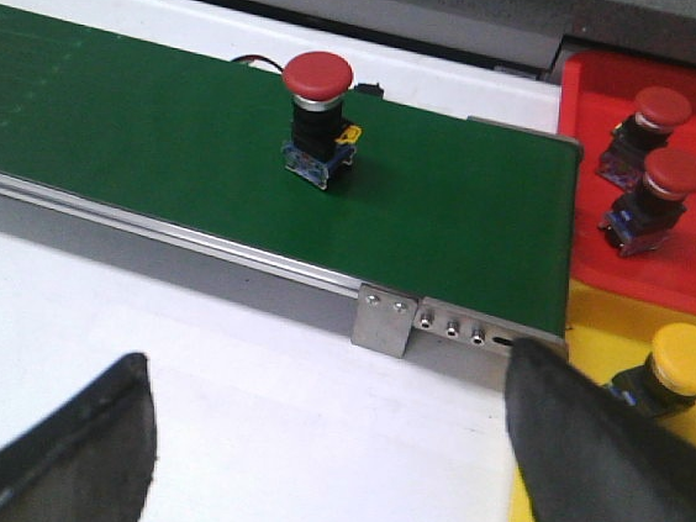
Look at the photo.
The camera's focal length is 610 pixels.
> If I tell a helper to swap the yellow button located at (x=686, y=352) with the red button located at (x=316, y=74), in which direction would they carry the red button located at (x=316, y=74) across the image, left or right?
Right.
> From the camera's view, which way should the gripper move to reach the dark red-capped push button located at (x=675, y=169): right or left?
Right.
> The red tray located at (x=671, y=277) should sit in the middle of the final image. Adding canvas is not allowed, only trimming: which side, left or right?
Left.
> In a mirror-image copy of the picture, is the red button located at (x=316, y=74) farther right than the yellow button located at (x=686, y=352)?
Yes.
